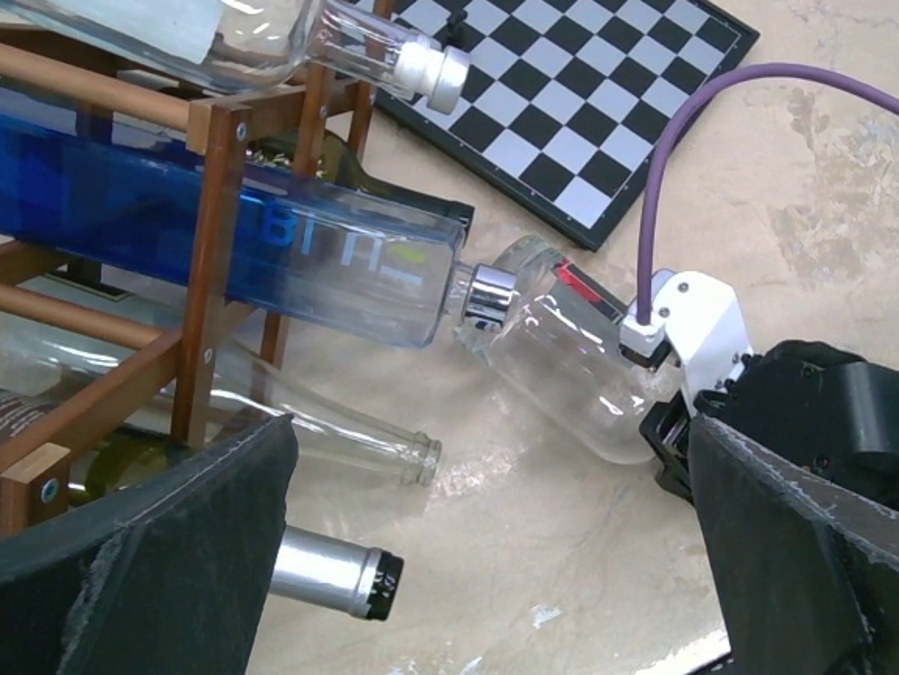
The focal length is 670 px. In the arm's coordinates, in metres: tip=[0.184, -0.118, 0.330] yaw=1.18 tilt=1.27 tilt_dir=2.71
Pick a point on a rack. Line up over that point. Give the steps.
Rack: at (10, 479)
Going straight down, the gripper lands at: (435, 557)
Offset right in the picture: about -0.136 m
Offset up in the picture: about -0.002 m
Picture right, in the arm's axes = (cos(yaw), sin(yaw)) = (cos(1.18), sin(1.18)) = (0.381, 0.925)
Picture up, in the arm's axes = (-sin(yaw), cos(yaw)) = (-0.925, 0.381)
Move = offset right * picture right + offset up * picture up = -0.136 * (0.381, 0.925) + (-0.002) * (-0.925, 0.381) = (-0.050, -0.127) m
New position = tip + move = (0.184, -0.118) + (-0.050, -0.127) = (0.134, -0.245) m
Length of the move = sqrt((-0.050)^2 + (-0.127)^2) = 0.136 m
Lined up to begin with (within 0.02 m)? 0.136 >= 0.02, so no
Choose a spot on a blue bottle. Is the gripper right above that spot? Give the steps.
Blue bottle: at (345, 257)
Going straight down, the gripper lands at: (435, 557)
Offset right in the picture: about -0.059 m
Offset up in the picture: about 0.124 m
Picture right, in the arm's axes = (cos(yaw), sin(yaw)) = (cos(1.18), sin(1.18)) = (0.381, 0.925)
Picture up, in the arm's axes = (-sin(yaw), cos(yaw)) = (-0.925, 0.381)
Move = offset right * picture right + offset up * picture up = -0.059 * (0.381, 0.925) + 0.124 * (-0.925, 0.381) = (-0.137, -0.007) m
New position = tip + move = (0.184, -0.118) + (-0.137, -0.007) = (0.047, -0.125) m
Length of the move = sqrt((-0.137)^2 + (-0.007)^2) = 0.137 m
Lined up (within 0.02 m)? 0.137 >= 0.02, so no
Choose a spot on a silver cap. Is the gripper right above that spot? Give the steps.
Silver cap: at (491, 289)
Going straight down, the gripper lands at: (435, 557)
Offset right in the picture: about 0.016 m
Offset up in the picture: about 0.117 m
Picture right, in the arm's axes = (cos(yaw), sin(yaw)) = (cos(1.18), sin(1.18)) = (0.381, 0.925)
Picture up, in the arm's axes = (-sin(yaw), cos(yaw)) = (-0.925, 0.381)
Move = offset right * picture right + offset up * picture up = 0.016 * (0.381, 0.925) + 0.117 * (-0.925, 0.381) = (-0.102, 0.059) m
New position = tip + move = (0.184, -0.118) + (-0.102, 0.059) = (0.082, -0.059) m
Length of the move = sqrt((-0.102)^2 + 0.059^2) = 0.118 m
Lined up (within 0.02 m)? 0.118 >= 0.02, so no
